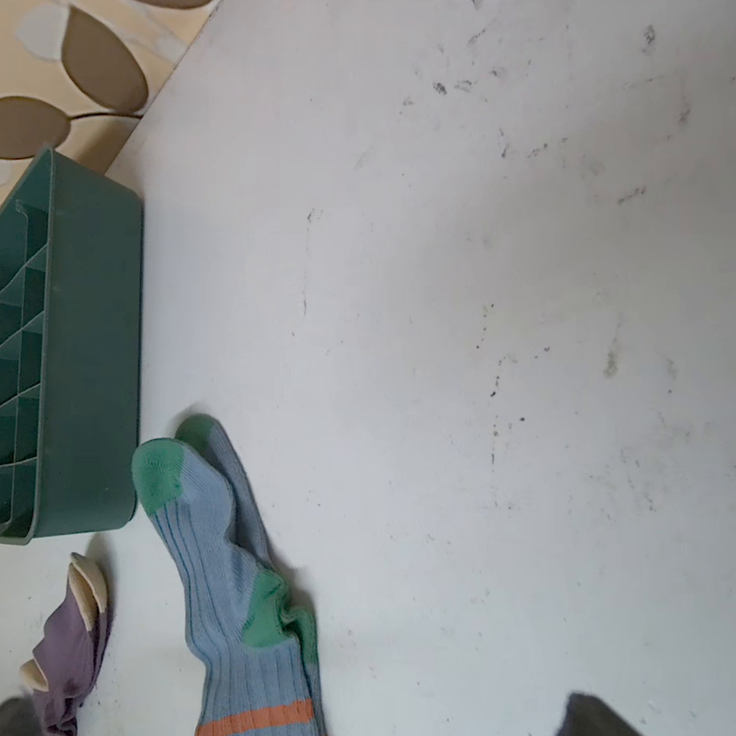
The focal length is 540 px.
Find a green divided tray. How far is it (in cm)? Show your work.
Location: (51, 425)
Opposite edges: (45, 535), (68, 158)
Size in the image = √((68 - 45)² + (535 - 158)²) = 378 px
Physical size ≈ 28.2 cm
Distance from the camera = focal length × physical size / size in the image = 540 × 28.2 / 378 = 40.3 cm
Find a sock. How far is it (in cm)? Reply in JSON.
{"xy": [63, 667], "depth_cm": 51.0}
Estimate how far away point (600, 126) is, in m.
0.208
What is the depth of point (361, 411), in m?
0.284
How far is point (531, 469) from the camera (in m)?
0.216
